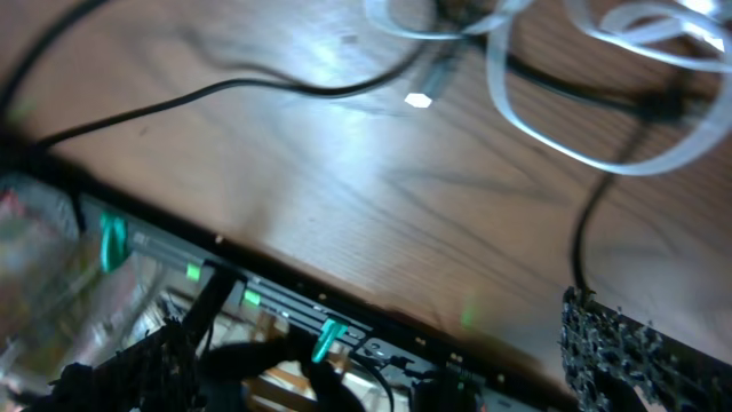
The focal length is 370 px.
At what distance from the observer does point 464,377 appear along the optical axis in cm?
36.5

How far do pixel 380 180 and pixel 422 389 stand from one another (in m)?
0.221

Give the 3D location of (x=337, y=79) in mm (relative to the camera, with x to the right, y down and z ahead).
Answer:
(-14, -73, 216)

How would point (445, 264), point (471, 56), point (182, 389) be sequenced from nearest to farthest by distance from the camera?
point (182, 389) < point (471, 56) < point (445, 264)

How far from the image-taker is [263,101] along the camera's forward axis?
240 millimetres

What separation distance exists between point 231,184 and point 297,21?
0.151 metres

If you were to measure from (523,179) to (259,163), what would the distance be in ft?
0.604

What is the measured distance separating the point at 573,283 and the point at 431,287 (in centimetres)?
11.0

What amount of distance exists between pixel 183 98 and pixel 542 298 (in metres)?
0.310

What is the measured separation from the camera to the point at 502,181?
9.20 inches

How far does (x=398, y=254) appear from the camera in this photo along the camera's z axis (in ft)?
1.007

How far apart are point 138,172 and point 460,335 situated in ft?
1.100

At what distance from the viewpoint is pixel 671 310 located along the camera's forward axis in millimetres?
270

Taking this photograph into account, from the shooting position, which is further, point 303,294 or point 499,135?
point 303,294

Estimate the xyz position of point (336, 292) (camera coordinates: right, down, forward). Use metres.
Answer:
(-0.026, 0.087, 0.369)

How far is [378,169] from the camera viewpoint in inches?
9.99

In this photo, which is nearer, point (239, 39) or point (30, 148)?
point (239, 39)

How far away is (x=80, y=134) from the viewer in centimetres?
30.8

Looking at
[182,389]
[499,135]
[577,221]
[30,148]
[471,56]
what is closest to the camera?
[182,389]

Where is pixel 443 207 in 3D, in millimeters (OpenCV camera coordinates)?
(57, 2, 261)

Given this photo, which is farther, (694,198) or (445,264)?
(445,264)

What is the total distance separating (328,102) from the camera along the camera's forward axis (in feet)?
0.748

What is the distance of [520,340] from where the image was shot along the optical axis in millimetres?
344
